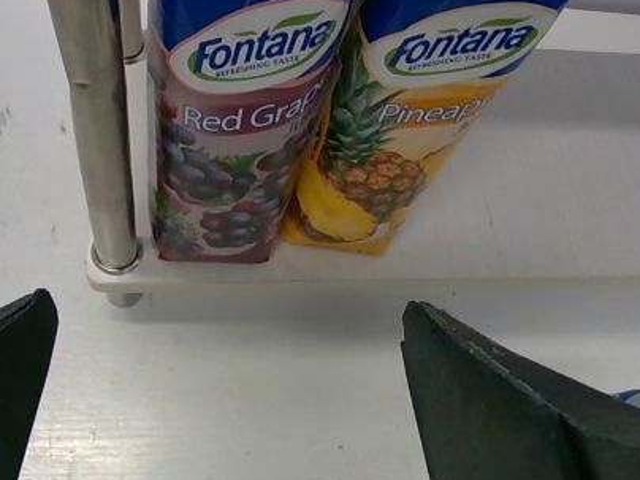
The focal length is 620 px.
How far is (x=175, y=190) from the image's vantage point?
0.970ft

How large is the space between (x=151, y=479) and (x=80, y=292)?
13.4cm

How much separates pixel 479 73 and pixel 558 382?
16.9 centimetres

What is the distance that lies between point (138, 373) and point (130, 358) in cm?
1.1

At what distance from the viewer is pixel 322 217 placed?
1.157 ft

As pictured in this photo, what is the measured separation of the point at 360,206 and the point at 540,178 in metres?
0.188

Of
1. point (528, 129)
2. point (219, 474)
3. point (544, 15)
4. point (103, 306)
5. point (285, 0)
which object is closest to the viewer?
point (285, 0)

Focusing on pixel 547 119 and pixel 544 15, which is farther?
pixel 547 119

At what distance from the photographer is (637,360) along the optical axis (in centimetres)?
49.3

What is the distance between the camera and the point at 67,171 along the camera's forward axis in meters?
0.449

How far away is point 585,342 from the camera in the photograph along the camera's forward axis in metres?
0.489

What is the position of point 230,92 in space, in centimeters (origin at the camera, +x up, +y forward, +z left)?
(5.5, 22.8, 3.3)

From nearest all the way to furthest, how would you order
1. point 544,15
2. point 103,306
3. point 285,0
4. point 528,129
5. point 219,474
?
point 285,0 < point 544,15 < point 219,474 < point 103,306 < point 528,129

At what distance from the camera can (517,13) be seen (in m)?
0.220

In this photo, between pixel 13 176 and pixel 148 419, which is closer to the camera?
pixel 148 419

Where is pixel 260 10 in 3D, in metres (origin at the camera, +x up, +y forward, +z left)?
(0.074, 0.197, 0.019)

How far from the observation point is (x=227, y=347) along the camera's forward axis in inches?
16.65

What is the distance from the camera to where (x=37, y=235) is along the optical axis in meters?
0.424

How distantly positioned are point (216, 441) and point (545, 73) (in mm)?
374

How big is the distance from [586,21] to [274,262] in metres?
0.454

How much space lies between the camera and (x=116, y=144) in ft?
0.825

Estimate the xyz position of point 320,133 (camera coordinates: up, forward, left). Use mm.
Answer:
(52, 304, 0)

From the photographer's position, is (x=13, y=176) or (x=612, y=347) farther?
(x=612, y=347)
